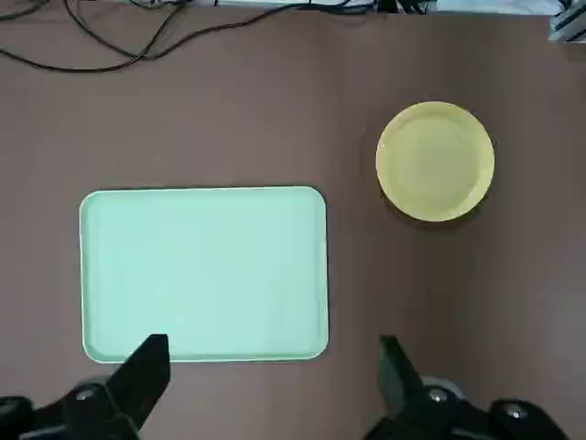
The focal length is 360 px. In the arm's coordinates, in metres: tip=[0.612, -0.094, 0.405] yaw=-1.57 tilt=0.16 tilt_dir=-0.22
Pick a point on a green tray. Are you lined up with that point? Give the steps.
Green tray: at (218, 269)
Spot straight below the gripper: (284, 264)
Gap right in the picture ≈ -0.104 m
Gap up in the picture ≈ -0.008 m
Picture right, in the arm's axes = (cos(yaw), sin(yaw)) = (cos(-1.57), sin(-1.57)) = (0.001, -1.000)
Picture up, in the arm's axes = (-sin(yaw), cos(yaw)) = (1.000, 0.001)
Move = gap right × picture right + gap up × picture up = -0.104 × (0.001, -1.000) + (-0.008) × (1.000, 0.001) = (-0.008, 0.104) m
Goal = tip + move = (0.612, -0.094) + (-0.008, 0.104) = (0.604, 0.010) m
Length of the move = √((-0.008)² + 0.104²) = 0.104 m
Lined up (within 0.02 m)? 0.104 ≥ 0.02, so no
